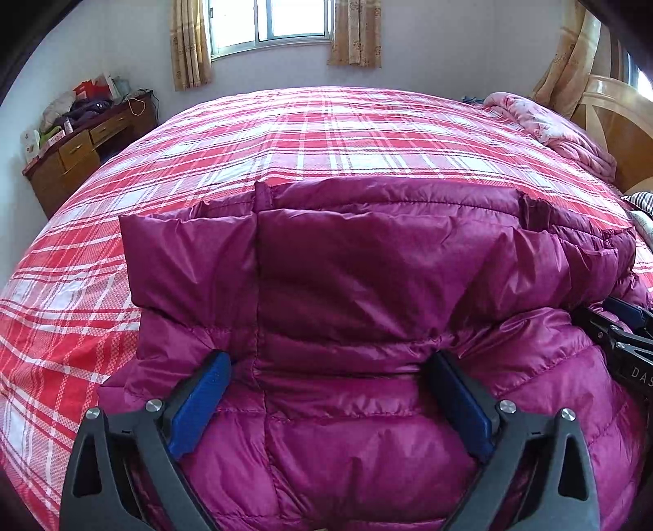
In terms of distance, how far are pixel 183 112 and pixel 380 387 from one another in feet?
2.677

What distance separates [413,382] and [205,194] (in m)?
0.216

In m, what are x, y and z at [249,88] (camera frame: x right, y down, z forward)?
(-0.562, -1.364, 1.336)

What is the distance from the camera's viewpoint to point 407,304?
9.7cm

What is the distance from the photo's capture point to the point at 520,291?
9.4cm

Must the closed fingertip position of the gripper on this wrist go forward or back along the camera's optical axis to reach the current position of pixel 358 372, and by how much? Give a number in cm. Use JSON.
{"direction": "back", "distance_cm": 2.8}

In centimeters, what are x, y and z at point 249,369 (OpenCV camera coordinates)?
(-3.6, 4.0, 10.4)

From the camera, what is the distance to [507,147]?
322 mm

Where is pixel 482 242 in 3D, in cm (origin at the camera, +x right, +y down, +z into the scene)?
(6.7, -1.7, 9.5)

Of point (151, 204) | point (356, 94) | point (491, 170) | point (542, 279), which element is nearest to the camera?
point (542, 279)

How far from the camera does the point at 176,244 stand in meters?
0.094

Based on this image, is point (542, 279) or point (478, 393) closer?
point (478, 393)

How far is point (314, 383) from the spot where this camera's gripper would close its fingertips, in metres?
0.032

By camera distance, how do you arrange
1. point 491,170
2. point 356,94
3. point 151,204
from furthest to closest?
point 356,94, point 491,170, point 151,204

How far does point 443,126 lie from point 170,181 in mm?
424

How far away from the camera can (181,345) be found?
0.323 ft

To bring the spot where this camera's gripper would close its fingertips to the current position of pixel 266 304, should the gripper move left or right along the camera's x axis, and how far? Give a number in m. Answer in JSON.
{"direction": "left", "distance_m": 0.026}

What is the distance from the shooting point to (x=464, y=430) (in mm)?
68

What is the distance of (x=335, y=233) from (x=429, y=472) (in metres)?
0.099

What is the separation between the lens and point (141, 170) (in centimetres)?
26.0

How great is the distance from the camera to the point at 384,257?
0.305 ft

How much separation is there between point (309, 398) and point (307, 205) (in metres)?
0.086

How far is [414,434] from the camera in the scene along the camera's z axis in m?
0.083

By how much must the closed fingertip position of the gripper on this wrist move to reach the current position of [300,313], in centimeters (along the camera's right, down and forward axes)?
(-1.1, -2.1, -3.0)

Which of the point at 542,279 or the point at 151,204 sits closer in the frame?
the point at 542,279

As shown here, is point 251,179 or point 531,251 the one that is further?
point 251,179

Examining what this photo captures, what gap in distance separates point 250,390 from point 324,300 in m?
0.053
